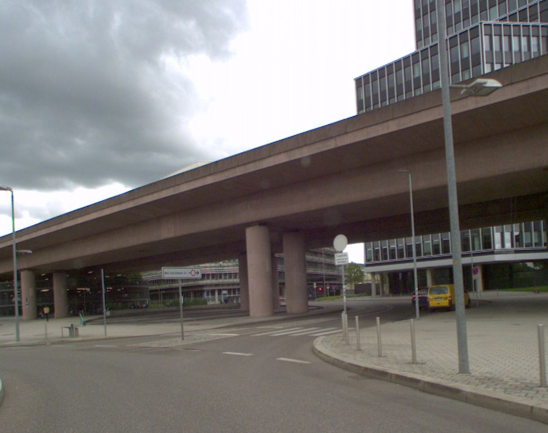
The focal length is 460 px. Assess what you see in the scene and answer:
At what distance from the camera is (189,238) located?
4627cm

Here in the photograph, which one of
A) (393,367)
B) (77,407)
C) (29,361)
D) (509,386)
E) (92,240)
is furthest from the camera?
(92,240)

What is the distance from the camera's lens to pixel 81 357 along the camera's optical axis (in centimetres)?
1569

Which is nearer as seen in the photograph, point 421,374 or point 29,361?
point 421,374

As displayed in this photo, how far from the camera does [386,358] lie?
10.1m

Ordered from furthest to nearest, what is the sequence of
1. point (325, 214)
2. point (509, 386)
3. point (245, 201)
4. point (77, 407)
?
point (245, 201) → point (325, 214) → point (77, 407) → point (509, 386)

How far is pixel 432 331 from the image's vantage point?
669 inches

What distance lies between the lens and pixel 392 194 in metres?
30.6

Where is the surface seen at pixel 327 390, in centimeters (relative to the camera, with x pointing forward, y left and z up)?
(754, -91, -292)

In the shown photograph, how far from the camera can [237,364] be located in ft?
37.7

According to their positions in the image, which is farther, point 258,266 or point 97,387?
point 258,266

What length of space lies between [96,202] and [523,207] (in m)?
39.3

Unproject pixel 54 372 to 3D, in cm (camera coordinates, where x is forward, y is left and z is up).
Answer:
(1175, 577, -401)

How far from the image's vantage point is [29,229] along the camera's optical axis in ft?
190

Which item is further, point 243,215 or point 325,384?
point 243,215

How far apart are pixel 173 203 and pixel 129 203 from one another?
4.45 metres

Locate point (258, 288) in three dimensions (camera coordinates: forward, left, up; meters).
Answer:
(37.52, 1.25, -5.84)

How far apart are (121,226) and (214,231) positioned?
14.4 metres

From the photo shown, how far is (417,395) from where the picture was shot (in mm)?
6815

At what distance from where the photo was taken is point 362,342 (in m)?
13.7

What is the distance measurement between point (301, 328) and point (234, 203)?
18.2 m

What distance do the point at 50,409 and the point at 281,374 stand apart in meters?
4.44

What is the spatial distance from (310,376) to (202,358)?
531 cm
